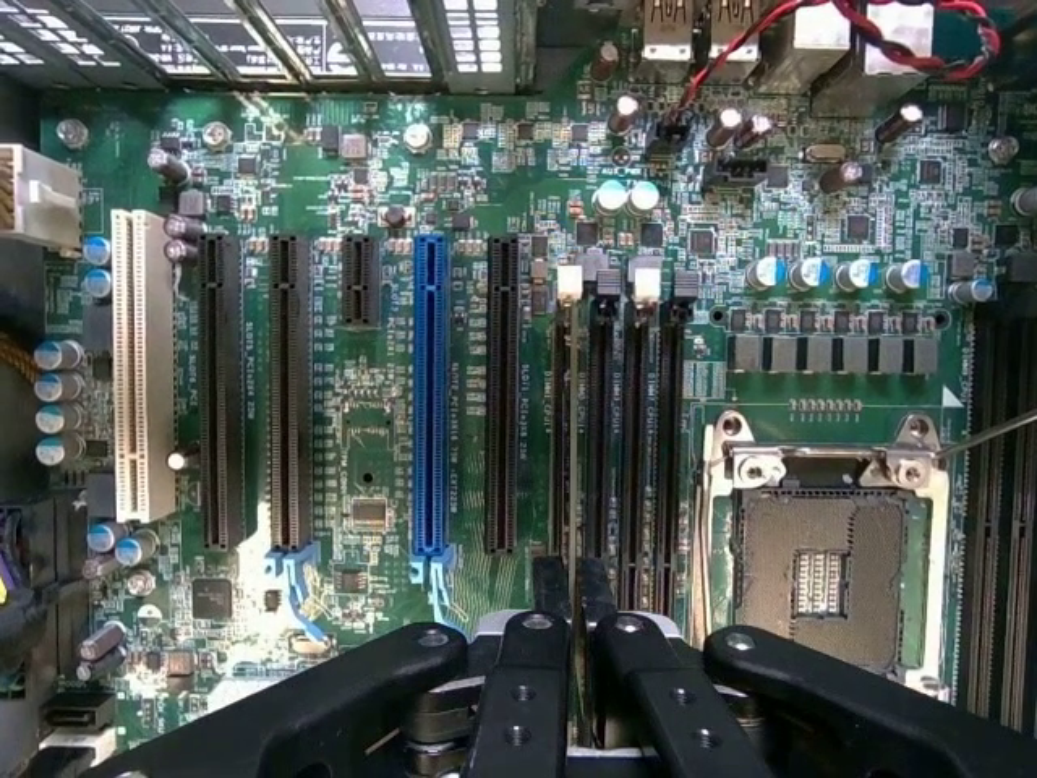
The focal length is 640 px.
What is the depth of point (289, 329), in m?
0.177
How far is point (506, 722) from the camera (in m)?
0.079
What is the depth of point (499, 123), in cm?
18.3
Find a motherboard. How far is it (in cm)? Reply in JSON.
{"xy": [415, 347], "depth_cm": 17.9}
